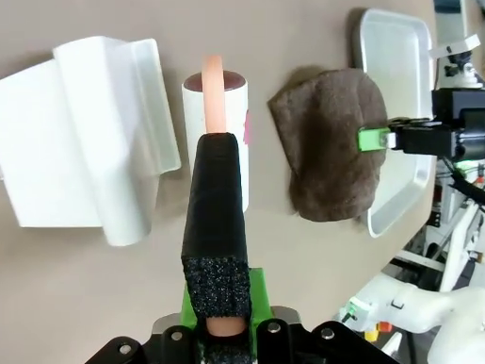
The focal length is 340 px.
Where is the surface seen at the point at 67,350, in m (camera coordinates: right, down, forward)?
(-0.155, 0.147, 0.248)

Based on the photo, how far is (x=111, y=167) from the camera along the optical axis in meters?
0.16

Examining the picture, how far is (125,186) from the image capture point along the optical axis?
16.6cm

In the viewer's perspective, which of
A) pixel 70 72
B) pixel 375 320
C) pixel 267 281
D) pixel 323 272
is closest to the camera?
pixel 70 72

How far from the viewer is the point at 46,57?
20.1 centimetres

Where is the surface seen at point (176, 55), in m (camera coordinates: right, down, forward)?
(-0.055, -0.107, 0.272)

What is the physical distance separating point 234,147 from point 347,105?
230 mm

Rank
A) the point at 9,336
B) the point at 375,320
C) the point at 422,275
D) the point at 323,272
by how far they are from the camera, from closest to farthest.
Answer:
the point at 9,336 → the point at 323,272 → the point at 375,320 → the point at 422,275

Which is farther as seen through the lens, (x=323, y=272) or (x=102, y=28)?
(x=323, y=272)

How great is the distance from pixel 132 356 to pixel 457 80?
0.42 meters

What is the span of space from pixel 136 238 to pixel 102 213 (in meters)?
0.02

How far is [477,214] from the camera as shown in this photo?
2209 mm

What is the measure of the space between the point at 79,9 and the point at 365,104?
291 mm

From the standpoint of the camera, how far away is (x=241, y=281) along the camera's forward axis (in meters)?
0.10

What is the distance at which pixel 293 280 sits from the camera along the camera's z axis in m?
0.45

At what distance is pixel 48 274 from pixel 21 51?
168 millimetres

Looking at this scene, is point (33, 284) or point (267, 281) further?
point (267, 281)

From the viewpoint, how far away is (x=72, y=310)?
9.75 inches

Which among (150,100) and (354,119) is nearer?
(150,100)

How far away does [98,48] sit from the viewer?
14.1 cm

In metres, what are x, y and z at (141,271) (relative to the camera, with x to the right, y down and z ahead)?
(-0.091, 0.080, 0.289)

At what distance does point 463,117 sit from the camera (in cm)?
32.2
